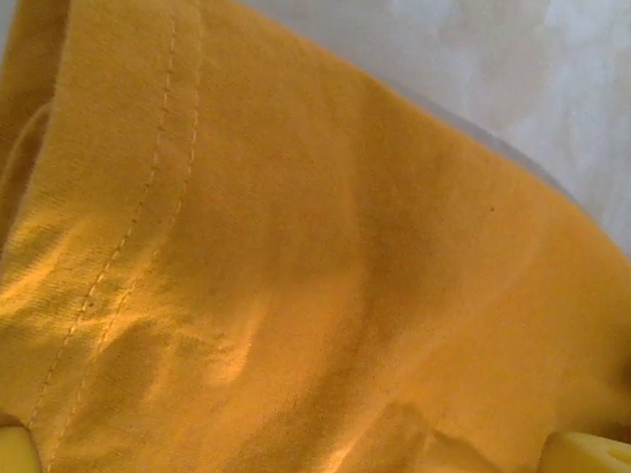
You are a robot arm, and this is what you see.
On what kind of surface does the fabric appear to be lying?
A pale, mottled surface
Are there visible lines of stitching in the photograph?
Yes, there are.
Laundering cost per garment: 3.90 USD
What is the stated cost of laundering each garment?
The stated laundering cost is 3.90 USD per garment.
I need to know: is pixel (406,309) nearer the camera than pixel (131,16) is? True or false?
False
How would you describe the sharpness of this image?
The image is somewhat soft and grainy, although the larger details remain discernible.
How much distance separates the camera from the stitched hem at (135,214)? In mm, please. No need to be exact.
86 mm
